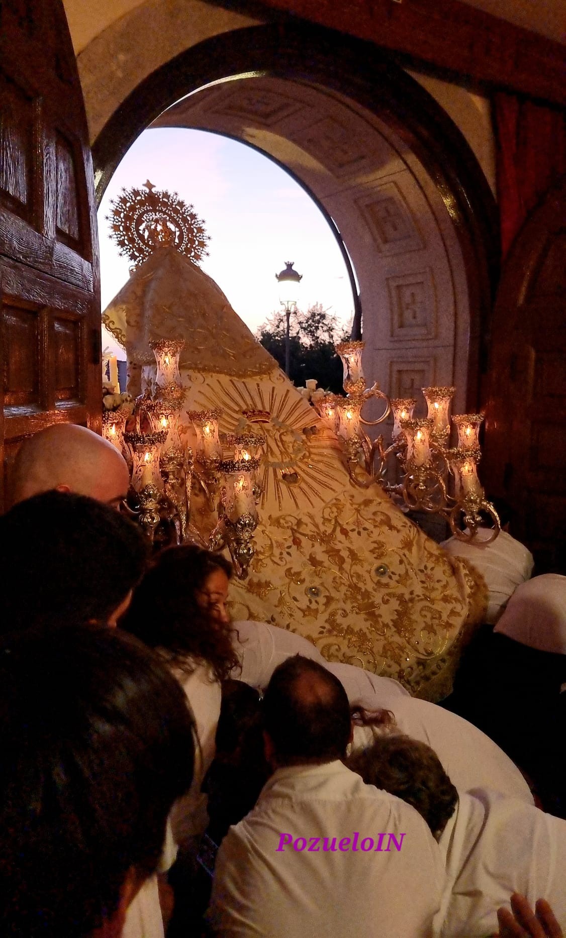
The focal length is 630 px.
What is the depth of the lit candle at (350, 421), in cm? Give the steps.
Edge pixels: (348, 397), (347, 440)
Actual span ≈ 20.8 cm
Span in the image = √((348 − 347)² + (440 − 397)²) = 43 px
Distance = focal length × actual span ÷ span in the image = 630 × 20.8 ÷ 43 = 304.7 cm
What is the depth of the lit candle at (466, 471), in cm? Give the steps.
Edge pixels: (464, 450), (469, 499)
Actual span ≈ 21.4 cm
Span in the image = √((469 − 464)² + (499 − 450)²) = 49 px
Distance = focal length × actual span ÷ span in the image = 630 × 21.4 ÷ 49 = 275.1 cm
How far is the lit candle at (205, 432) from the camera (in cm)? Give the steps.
Edge pixels: (204, 410), (208, 461)
Actual span ≈ 20.6 cm
Span in the image = √((208 − 204)² + (461 − 410)²) = 51 px
Distance = focal length × actual span ÷ span in the image = 630 × 20.6 ÷ 51 = 254.5 cm
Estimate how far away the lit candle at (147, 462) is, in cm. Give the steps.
Edge pixels: (139, 433), (139, 492)
Actual span ≈ 20.9 cm
Span in the image = 492 − 433 = 59 px
Distance = focal length × actual span ÷ span in the image = 630 × 20.9 ÷ 59 = 223.2 cm
